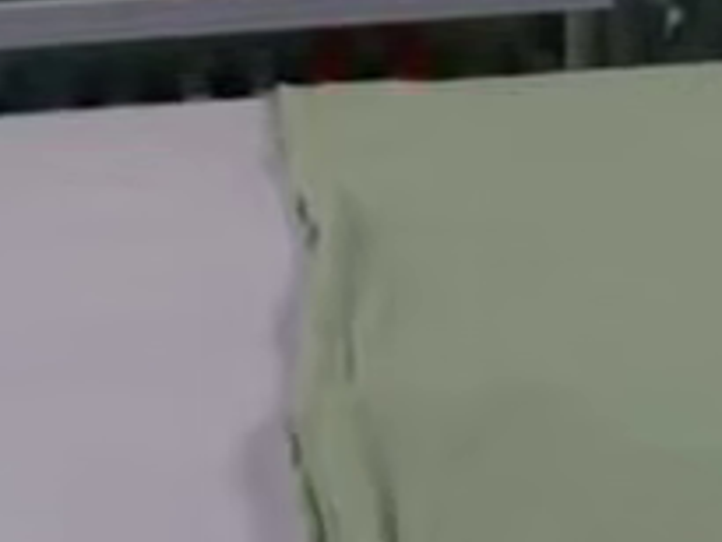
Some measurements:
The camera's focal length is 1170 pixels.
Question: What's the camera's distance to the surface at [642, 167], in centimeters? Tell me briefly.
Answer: The camera is separated from the surface at [642, 167] by 46.5cm.

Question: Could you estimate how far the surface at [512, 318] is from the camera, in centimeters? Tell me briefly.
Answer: The surface at [512, 318] is at a depth of 36.4cm.

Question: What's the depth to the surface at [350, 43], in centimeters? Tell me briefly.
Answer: Along the camera's viewing axis, the surface at [350, 43] is 124.2cm out.

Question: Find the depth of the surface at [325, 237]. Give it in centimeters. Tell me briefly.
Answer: Along the camera's viewing axis, the surface at [325, 237] is 40.5cm out.

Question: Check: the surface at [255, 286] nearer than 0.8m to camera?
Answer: yes

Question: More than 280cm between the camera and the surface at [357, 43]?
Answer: no

